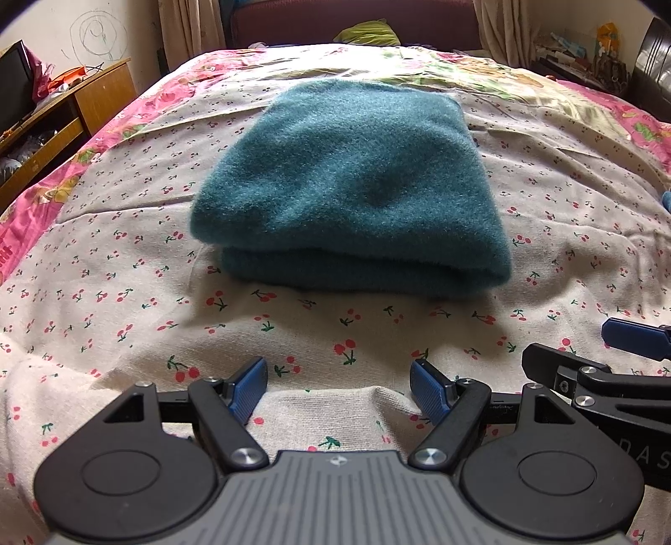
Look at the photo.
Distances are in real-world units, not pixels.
Estimate the distance that separates pixel (420, 333) and pixel (407, 310).
Answer: 0.019 meters
Between pixel (315, 362) and pixel (310, 339), what's the distance?
Answer: About 0.014 meters, straight-line.
From where the camera stands, is pixel (130, 231) or pixel (402, 262) closer?
Answer: Pixel (402, 262), it seems.
